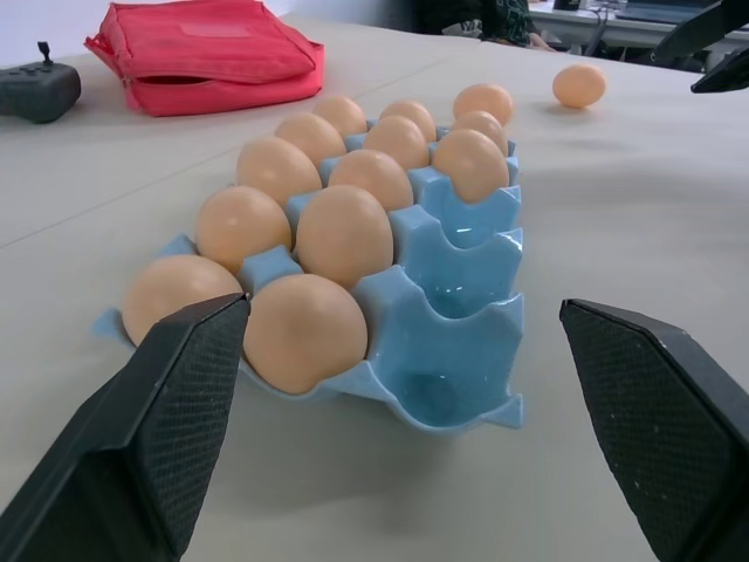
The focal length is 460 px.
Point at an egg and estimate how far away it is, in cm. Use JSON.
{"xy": [306, 336], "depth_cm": 13.3}
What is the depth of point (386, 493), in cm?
13.4
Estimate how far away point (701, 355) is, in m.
0.068
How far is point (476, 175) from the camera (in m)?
0.227
